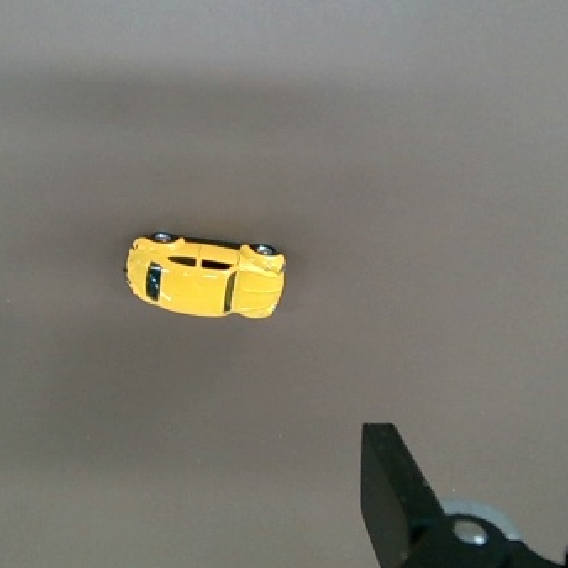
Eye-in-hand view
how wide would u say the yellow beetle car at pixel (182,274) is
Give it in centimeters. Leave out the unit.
4.8

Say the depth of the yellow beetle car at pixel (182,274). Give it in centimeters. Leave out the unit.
41.2

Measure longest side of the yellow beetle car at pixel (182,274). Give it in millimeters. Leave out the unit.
105

